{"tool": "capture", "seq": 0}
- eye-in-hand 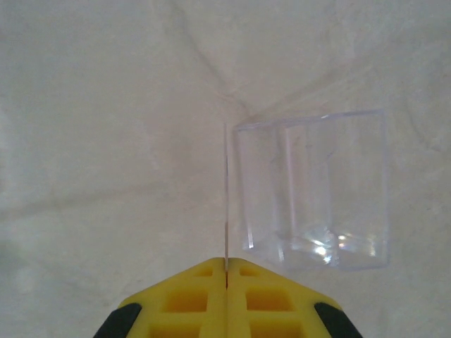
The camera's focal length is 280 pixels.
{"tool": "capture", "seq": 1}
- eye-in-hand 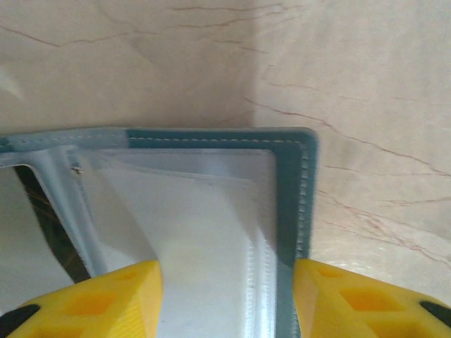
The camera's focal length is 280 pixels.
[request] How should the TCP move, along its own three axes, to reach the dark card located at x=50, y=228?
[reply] 6.7 cm left; 0.6 cm up; 1.6 cm forward.
